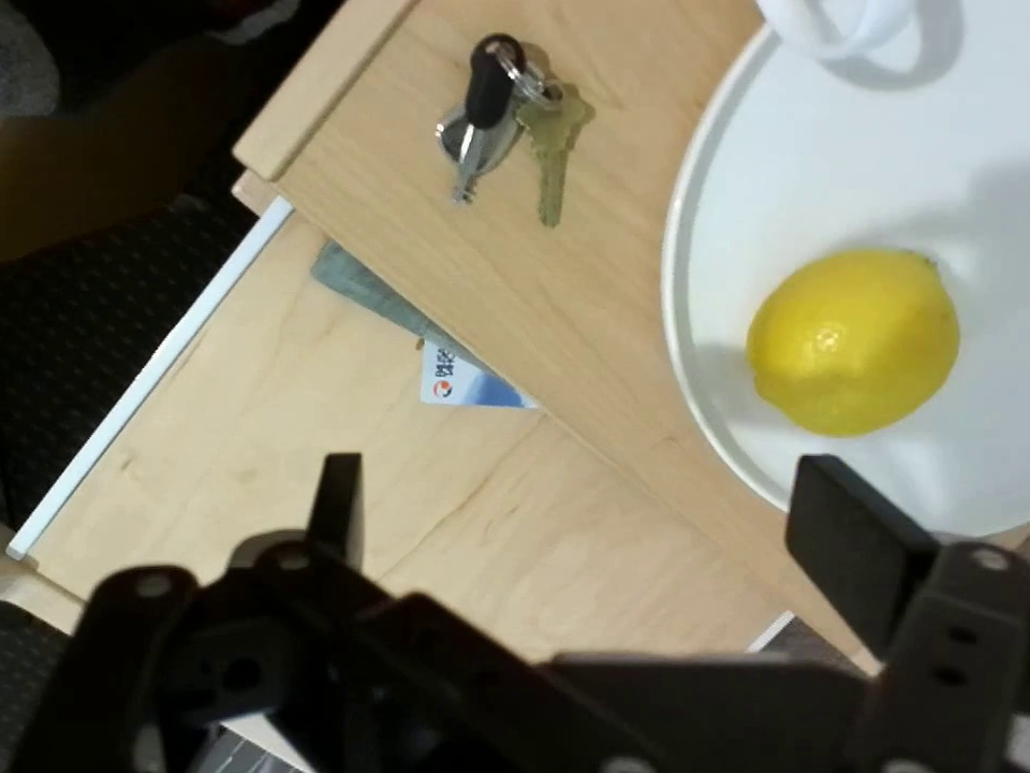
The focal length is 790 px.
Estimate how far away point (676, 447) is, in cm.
35.2
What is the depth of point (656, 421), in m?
0.347
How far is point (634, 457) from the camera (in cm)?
35.2
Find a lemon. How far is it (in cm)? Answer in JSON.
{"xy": [851, 350], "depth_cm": 28.8}
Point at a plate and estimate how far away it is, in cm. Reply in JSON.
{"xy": [932, 148], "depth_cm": 31.4}
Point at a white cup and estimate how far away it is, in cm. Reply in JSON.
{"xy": [847, 41], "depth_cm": 29.4}
